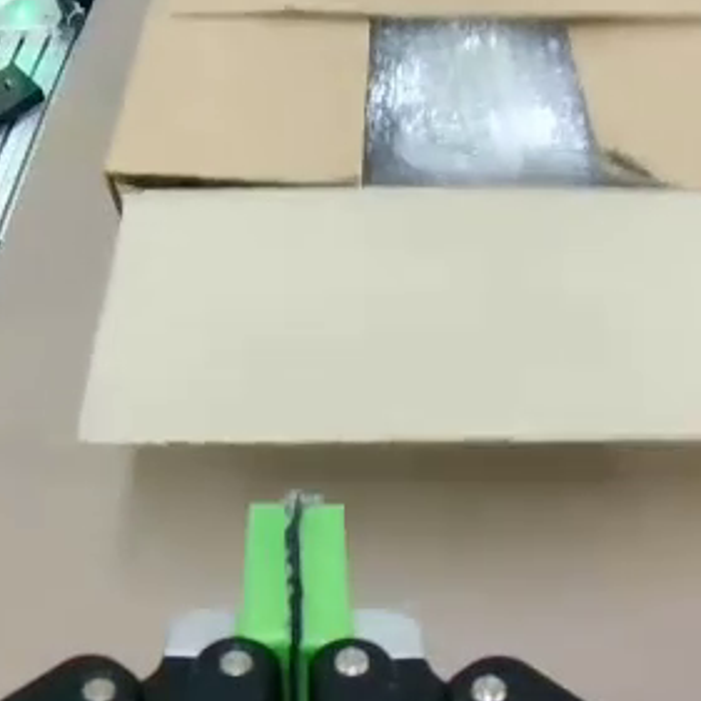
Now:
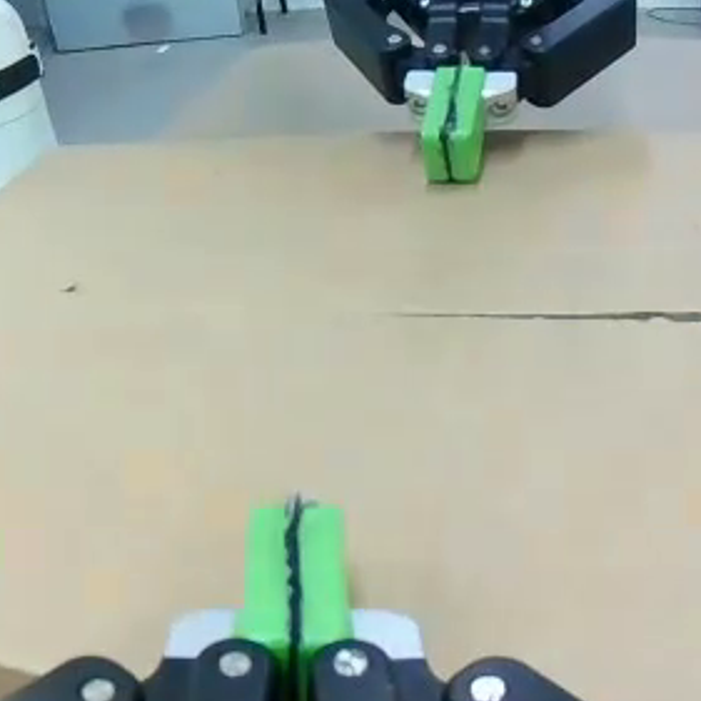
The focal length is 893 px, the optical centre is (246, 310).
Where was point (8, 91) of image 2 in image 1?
out of view
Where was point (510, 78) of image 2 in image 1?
out of view
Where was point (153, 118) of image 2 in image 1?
out of view
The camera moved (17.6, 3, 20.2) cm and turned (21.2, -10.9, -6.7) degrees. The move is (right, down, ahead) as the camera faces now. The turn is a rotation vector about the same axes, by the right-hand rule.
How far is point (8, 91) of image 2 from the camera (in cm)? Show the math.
In image 1: out of view, so can't triangulate
Estimated depth ≈ 72.1 cm
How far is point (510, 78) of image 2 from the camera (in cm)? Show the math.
In image 1: out of view, so can't triangulate
Estimated depth ≈ 29.6 cm
